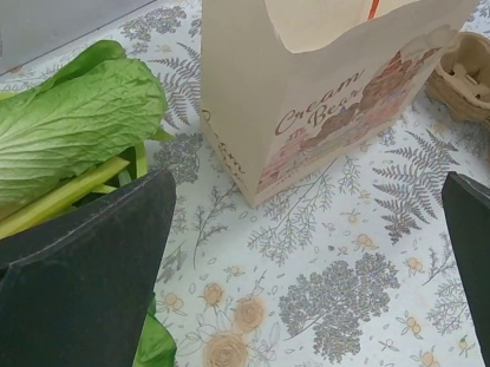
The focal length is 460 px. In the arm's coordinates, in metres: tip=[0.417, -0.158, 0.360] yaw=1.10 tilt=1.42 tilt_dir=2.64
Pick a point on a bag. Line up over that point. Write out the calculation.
Bag: at (318, 48)
Going straight down, the gripper lands at: (233, 325)
Gap right in the picture: about 0.018 m
Gap up in the picture: about 0.114 m
Picture right, in the arm's axes = (cos(yaw), sin(yaw)) = (cos(1.10), sin(1.10)) = (0.454, 0.891)
Picture up, in the arm's axes = (-sin(yaw), cos(yaw)) = (-0.891, 0.454)
Move = gap right * picture right + gap up * picture up = 0.018 * (0.454, 0.891) + 0.114 * (-0.891, 0.454) = (-0.093, 0.068) m
Goal = tip + move = (0.417, -0.158) + (-0.093, 0.068) = (0.324, -0.090) m
Length of the move = sqrt((-0.093)^2 + 0.068^2) = 0.115 m
Lined up before the move (within 0.02 m)? 0.115 >= 0.02, so no
